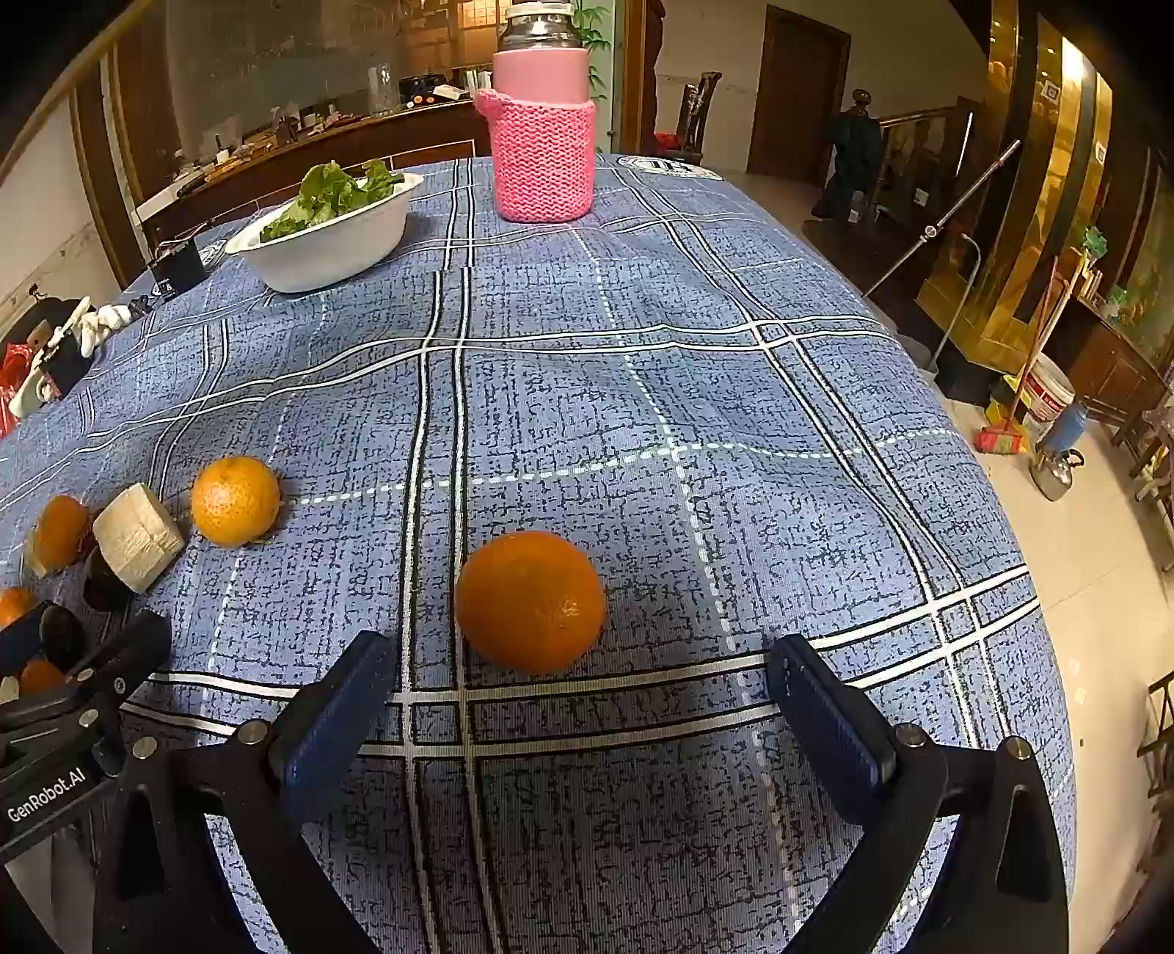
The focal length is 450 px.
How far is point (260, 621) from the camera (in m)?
0.11
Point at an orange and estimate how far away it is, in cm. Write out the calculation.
Position in the image: (527, 591)
Endpoints: (459, 577), (601, 624)
Size in pixels = √((601 − 459)² + (624 − 577)²) = 150 px
Actual size ≈ 3.4 cm
Depth = focal length × actual size / size in pixels = 450 × 3.4 / 150 = 10.2 cm
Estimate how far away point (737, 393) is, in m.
0.17
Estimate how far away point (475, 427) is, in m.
0.16
